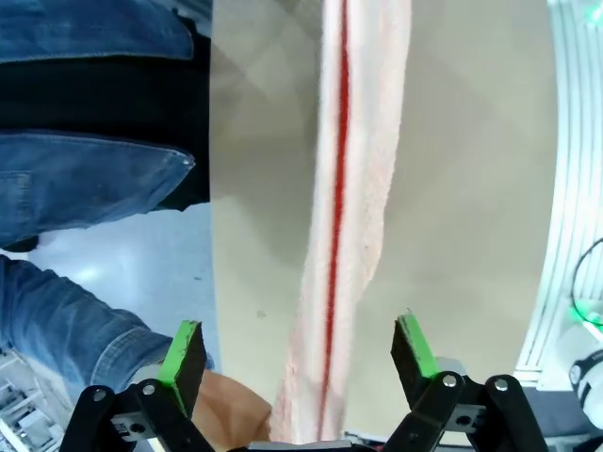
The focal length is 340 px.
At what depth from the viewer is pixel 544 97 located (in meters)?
0.402

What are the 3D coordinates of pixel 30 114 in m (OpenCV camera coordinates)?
(-0.314, -0.136, 0.292)

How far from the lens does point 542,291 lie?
1.921 feet

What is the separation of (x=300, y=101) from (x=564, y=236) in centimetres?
58.2

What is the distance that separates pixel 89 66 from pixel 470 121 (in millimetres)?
540

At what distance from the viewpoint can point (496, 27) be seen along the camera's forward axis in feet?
1.317

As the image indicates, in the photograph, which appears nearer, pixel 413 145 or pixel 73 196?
pixel 73 196

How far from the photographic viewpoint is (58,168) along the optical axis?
1.141ft

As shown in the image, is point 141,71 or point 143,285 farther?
point 143,285

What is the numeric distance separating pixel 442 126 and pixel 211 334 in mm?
1719

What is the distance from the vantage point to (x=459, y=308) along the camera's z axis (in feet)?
1.696

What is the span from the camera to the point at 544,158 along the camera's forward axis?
16.67 inches

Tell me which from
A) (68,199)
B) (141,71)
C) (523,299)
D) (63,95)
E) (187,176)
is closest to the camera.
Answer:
(63,95)

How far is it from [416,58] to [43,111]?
519 millimetres

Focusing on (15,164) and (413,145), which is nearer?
(15,164)

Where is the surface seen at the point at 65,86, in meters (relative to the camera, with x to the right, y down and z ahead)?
(-0.289, -0.178, 0.323)

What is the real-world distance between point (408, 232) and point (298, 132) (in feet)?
0.784

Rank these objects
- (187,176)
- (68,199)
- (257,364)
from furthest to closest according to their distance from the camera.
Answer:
(257,364), (187,176), (68,199)

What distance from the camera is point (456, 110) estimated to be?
45.6 cm

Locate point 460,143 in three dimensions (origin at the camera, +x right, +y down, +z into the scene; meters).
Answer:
(0.240, -0.131, 0.465)

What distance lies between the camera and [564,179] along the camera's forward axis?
0.527 meters

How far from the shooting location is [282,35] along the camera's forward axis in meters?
0.514

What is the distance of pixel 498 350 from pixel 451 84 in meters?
0.452
